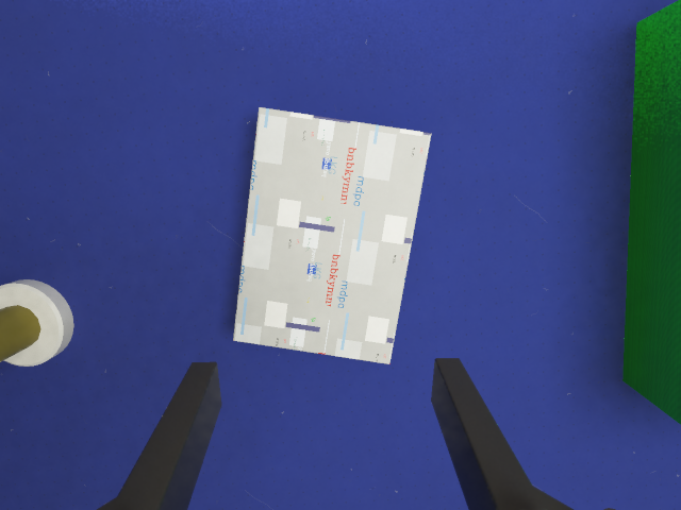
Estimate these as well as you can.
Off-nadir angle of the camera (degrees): 10
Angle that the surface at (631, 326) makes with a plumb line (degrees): 0
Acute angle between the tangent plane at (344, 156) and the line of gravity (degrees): 90
